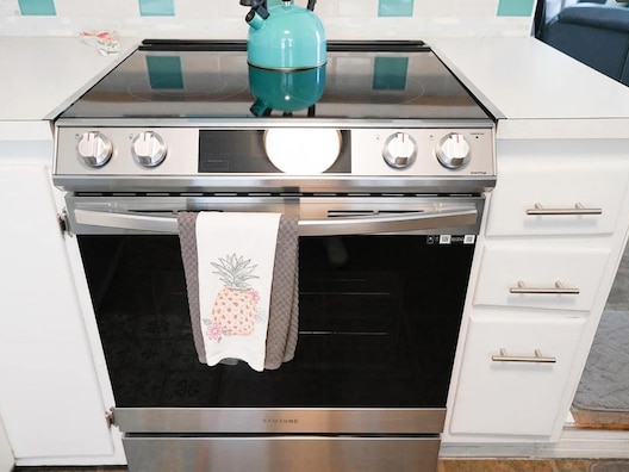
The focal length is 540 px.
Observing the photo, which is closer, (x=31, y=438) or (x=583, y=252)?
(x=583, y=252)

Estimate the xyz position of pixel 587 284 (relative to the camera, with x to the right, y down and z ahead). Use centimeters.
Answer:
(53, 9, 107)

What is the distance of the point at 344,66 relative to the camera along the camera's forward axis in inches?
47.7

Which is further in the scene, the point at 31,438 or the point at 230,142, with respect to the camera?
the point at 31,438

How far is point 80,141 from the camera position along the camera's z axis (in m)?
0.86

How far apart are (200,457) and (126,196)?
0.66 m

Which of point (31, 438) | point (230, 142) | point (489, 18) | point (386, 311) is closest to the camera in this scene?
point (230, 142)

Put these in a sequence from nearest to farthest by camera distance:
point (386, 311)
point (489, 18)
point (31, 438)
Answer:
point (386, 311) < point (31, 438) < point (489, 18)

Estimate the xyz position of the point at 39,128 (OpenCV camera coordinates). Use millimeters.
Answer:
(-447, -176, 874)

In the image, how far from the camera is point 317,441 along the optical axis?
1210mm

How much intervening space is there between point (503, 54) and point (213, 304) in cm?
93

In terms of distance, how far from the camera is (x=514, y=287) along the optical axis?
3.47 feet

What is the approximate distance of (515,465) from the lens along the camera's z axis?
1364 mm

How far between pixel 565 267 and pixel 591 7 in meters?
3.92

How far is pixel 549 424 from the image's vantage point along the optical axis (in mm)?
1253

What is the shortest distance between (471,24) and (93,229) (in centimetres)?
111

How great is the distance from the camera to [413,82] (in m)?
1.09

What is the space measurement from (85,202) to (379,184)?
49 cm

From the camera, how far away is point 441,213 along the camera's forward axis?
2.97 ft

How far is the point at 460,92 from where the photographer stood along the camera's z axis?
40.4 inches

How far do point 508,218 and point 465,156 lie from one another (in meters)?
0.19

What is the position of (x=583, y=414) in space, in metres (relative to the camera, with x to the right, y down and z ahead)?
(0.69, 0.46, 1.41)

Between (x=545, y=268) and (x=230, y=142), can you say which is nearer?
(x=230, y=142)
